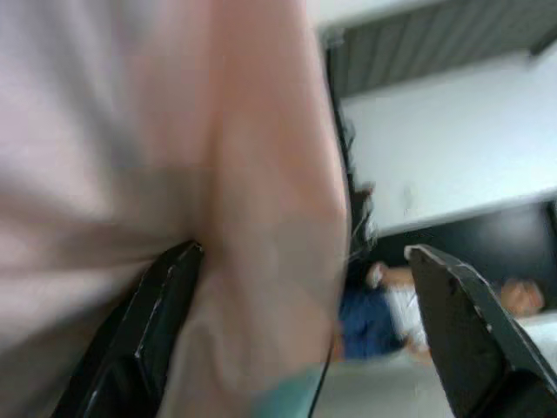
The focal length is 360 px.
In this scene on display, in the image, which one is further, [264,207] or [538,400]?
[264,207]

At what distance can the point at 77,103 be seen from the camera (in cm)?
7.5

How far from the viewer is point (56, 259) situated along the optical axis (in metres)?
0.077

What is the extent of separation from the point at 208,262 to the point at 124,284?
2.3 centimetres

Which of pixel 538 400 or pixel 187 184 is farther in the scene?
pixel 187 184

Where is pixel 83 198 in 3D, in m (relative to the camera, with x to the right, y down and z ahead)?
(-0.042, -0.002, 0.076)

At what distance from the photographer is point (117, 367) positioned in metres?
0.065

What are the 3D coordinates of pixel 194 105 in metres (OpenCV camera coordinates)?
(-0.022, -0.026, 0.090)

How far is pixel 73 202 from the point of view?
74 mm

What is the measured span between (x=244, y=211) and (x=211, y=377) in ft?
0.141

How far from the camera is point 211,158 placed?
0.095 meters

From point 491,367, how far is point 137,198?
0.087 meters

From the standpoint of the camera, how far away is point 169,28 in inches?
3.22

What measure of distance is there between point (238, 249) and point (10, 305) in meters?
0.050

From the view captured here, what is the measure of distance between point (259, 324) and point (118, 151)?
2.19 inches

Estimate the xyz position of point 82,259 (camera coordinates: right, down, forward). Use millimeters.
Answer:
(-46, 12, 82)

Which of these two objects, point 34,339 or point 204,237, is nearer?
point 34,339

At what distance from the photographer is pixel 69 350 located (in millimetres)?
81

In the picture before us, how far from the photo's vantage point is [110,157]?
83mm

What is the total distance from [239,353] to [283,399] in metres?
0.015

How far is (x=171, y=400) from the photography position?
0.289 feet
